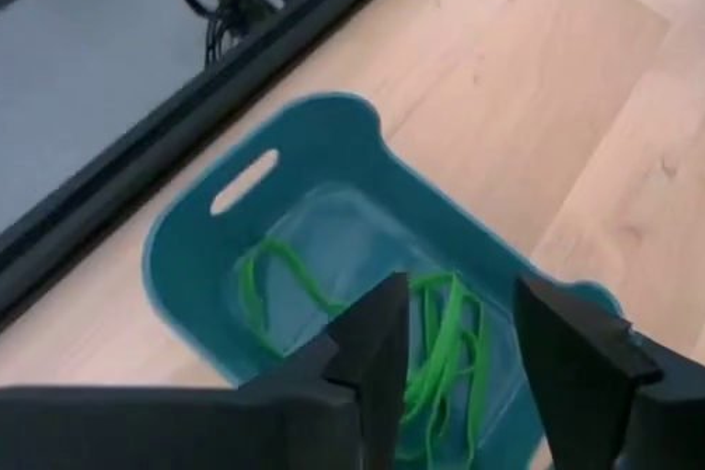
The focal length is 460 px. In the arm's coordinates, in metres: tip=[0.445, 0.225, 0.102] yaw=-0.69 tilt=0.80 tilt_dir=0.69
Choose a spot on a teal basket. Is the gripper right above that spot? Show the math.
Teal basket: at (341, 202)
Where the gripper would land: (403, 360)
Error right in the image ~ -0.032 m
Error up in the image ~ 0.068 m
Image right, in the arm's axes = (cos(yaw), sin(yaw)) = (cos(-0.69), sin(-0.69)) = (0.771, -0.637)
Image up, in the arm's axes = (-sin(yaw), cos(yaw)) = (0.637, 0.771)
Move = error right * image right + error up * image up = -0.032 * (0.771, -0.637) + 0.068 * (0.637, 0.771) = (0.019, 0.073) m
Goal = tip + move = (0.445, 0.225) + (0.019, 0.073) = (0.464, 0.298) m
Distance to move = sqrt(0.019**2 + 0.073**2) = 0.075 m
Lined up (within 0.02 m)? 0.075 >= 0.02, so no
